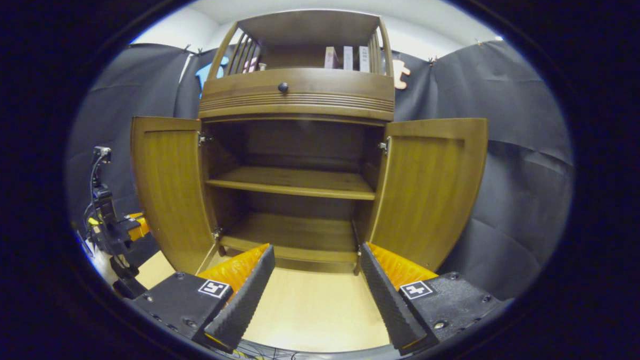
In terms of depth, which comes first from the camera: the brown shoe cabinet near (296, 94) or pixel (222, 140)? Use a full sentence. From the camera's viewpoint, the closer of the brown shoe cabinet near (296, 94) and pixel (222, 140) is the brown shoe cabinet near (296, 94).
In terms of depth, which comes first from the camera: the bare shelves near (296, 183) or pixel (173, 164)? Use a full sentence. From the camera's viewpoint, the closer of the bare shelves near (296, 183) and pixel (173, 164) is pixel (173, 164).
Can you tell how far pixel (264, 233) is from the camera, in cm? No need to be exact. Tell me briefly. Pixel (264, 233) sits 61 centimeters from the camera.
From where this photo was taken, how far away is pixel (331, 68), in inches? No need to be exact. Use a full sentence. From the viewpoint of this photo, pixel (331, 68) is 18 inches away.
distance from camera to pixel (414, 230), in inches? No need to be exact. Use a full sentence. Seen from the camera, pixel (414, 230) lies at a depth of 10 inches.
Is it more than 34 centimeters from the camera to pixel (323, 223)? Yep
